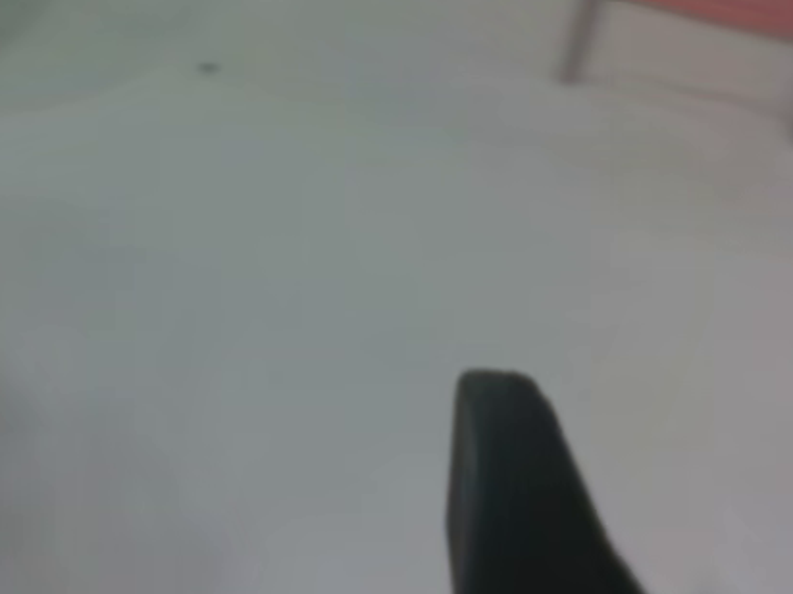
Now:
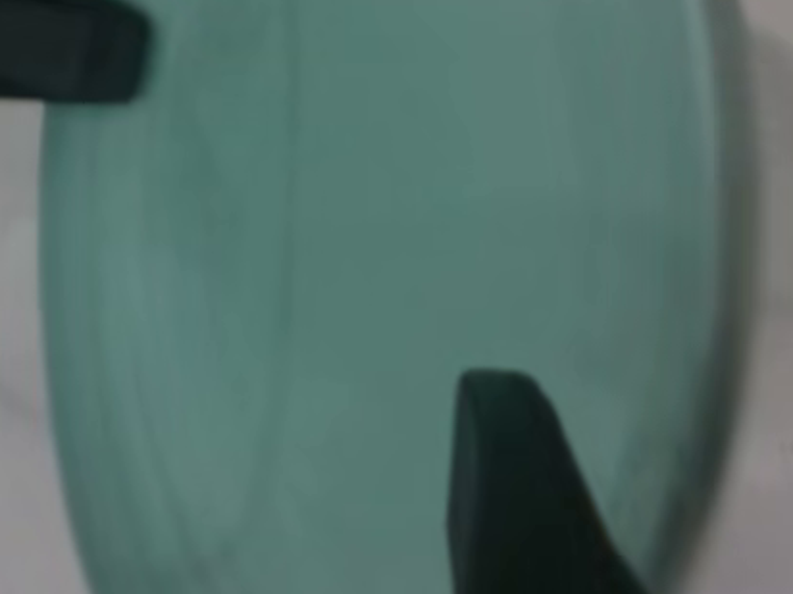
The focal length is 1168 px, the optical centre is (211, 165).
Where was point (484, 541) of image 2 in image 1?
on the gripper
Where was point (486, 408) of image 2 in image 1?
on the gripper
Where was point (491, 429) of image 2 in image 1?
on the gripper
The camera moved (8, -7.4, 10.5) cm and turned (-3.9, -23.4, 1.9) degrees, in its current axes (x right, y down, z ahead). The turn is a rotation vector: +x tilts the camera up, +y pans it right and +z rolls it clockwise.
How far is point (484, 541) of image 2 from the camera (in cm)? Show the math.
Match in image 1: it moves with the camera, so can't triangulate
Estimated depth ≈ 9.2 cm
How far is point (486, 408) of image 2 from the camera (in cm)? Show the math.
Match in image 1: it moves with the camera, so can't triangulate
Estimated depth ≈ 11.4 cm
